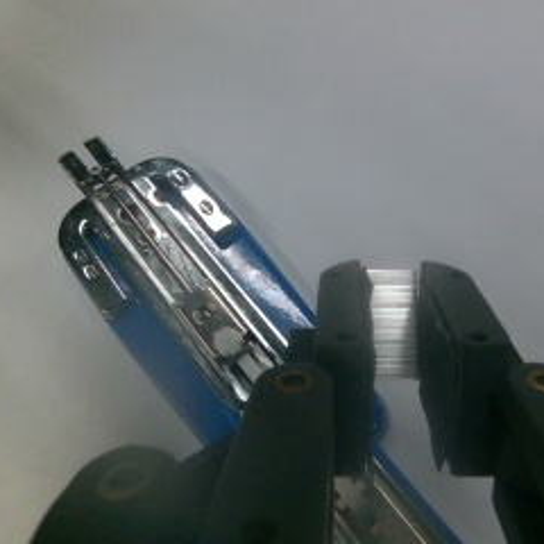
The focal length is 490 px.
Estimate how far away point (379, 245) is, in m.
0.183
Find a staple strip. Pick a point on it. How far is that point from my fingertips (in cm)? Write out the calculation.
Where the fingertips would meet: at (385, 300), depth ≈ 11.2 cm
Staple strip: at (391, 320), depth ≈ 9.7 cm
Ahead = object depth - fingertip depth = 9.7 - 11.2 = -1.5 cm
Right of the fingertips ≈ 0.0 cm
Down from the fingertips ≈ 0.3 cm
Straight-line distance = sqrt(ahead^2 + right^2 + down^2) = sqrt((-1.5)^2 + 0.0^2 + 0.3^2) = 1.5 cm
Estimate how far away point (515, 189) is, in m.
0.190
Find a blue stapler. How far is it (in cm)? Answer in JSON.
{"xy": [173, 282], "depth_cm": 15.1}
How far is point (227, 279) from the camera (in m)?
0.156
